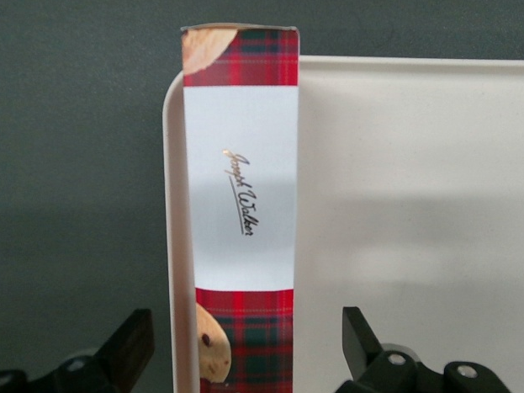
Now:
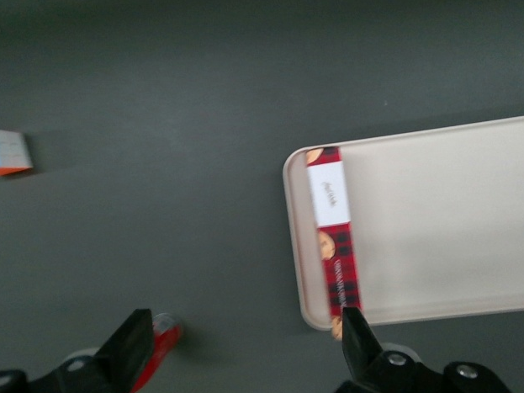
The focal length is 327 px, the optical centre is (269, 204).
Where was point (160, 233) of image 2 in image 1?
out of view
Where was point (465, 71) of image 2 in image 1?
out of view
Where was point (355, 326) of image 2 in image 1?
on the gripper
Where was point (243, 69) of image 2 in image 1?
out of view
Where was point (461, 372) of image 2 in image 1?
on the gripper
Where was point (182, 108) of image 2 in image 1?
out of view
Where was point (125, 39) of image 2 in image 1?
out of view
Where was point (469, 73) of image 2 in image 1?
out of view
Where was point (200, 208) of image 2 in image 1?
out of view
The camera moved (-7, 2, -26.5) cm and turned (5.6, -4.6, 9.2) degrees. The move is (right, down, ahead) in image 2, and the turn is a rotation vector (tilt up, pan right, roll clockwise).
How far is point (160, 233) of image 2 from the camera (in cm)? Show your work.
Same point in image 1: out of view, so can't triangulate
Estimated depth ≈ 48.7 cm
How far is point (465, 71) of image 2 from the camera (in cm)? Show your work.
Same point in image 1: out of view, so can't triangulate
Estimated depth ≈ 43.8 cm
